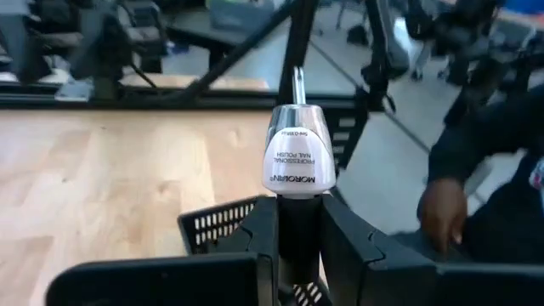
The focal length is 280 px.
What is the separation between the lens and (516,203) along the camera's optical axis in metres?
0.541

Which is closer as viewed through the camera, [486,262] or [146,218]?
[146,218]

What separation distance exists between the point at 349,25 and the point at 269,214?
5366mm

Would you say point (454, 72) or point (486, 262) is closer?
point (454, 72)

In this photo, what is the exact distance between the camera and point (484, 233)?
574 millimetres

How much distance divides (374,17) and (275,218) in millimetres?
699

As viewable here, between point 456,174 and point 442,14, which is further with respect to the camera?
point 456,174

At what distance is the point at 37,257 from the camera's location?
295 mm

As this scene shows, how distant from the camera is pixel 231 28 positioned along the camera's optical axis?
86.6 cm

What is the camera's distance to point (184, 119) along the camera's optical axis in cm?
55.1

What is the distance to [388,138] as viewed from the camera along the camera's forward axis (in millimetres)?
2354

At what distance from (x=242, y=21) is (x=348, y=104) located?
0.444m

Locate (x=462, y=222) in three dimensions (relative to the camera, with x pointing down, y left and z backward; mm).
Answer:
(139, -398, -575)

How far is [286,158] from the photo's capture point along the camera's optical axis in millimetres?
91

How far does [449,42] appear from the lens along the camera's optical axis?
501mm

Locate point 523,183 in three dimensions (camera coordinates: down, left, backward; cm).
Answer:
(5.3, -49.9, -54.6)

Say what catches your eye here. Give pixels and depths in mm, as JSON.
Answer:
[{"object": "little white nail polish bottle", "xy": [295, 153], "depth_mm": 91}]

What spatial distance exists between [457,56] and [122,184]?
0.589 meters
